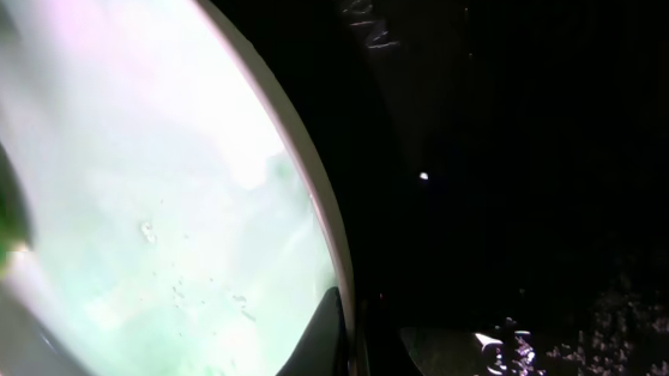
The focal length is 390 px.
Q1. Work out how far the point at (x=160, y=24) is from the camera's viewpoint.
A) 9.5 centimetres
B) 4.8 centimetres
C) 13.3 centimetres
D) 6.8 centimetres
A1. A)

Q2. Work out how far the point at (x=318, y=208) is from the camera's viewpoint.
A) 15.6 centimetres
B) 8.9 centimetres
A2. B)

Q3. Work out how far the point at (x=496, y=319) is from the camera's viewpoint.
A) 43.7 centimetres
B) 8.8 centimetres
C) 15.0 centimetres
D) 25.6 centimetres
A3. B)

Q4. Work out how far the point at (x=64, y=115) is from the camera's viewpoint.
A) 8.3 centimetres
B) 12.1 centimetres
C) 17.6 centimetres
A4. B)

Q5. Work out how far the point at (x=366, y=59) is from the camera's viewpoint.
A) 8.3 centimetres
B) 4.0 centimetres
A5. A)

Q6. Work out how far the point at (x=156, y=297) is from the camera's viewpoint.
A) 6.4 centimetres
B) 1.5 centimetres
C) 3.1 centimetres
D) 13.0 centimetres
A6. D)

